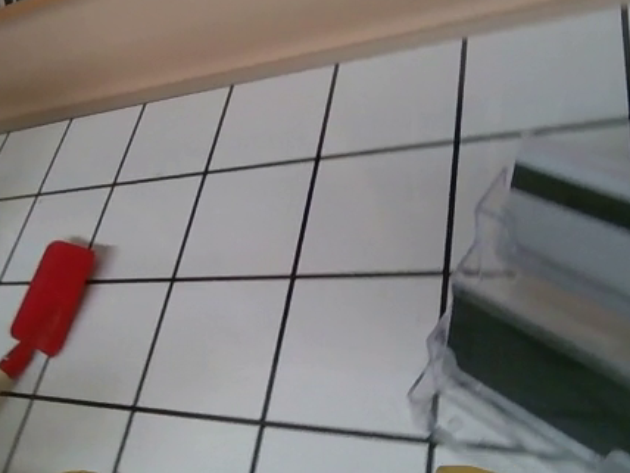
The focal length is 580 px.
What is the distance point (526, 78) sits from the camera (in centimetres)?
41.1

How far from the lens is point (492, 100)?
41.1cm

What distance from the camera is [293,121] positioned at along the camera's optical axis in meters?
0.472

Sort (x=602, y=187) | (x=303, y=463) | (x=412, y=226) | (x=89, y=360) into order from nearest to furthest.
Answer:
(x=602, y=187)
(x=303, y=463)
(x=412, y=226)
(x=89, y=360)

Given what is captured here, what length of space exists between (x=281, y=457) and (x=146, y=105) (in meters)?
0.379

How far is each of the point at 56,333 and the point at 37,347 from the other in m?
0.020

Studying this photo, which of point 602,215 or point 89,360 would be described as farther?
point 89,360

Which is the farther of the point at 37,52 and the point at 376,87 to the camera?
the point at 37,52

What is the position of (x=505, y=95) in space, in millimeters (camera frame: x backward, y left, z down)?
(-410, -126, -93)

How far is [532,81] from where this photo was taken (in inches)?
16.07

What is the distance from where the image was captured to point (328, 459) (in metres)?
0.314

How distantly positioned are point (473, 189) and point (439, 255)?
0.164 feet

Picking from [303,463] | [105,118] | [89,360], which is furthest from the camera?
[105,118]

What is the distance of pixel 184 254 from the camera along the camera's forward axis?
437 millimetres

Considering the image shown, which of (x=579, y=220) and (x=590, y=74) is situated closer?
(x=579, y=220)

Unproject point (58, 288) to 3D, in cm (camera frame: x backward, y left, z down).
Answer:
(-45.1, 20.8, 4.1)

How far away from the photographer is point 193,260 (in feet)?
1.415

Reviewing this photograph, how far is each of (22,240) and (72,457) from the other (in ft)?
0.780

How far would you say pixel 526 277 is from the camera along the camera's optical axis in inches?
10.26

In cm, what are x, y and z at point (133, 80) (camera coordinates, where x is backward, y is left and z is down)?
(-59.4, 18.7, -16.0)

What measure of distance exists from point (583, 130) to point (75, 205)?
0.412m

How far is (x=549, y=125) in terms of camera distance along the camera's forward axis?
0.383m

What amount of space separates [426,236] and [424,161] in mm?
60
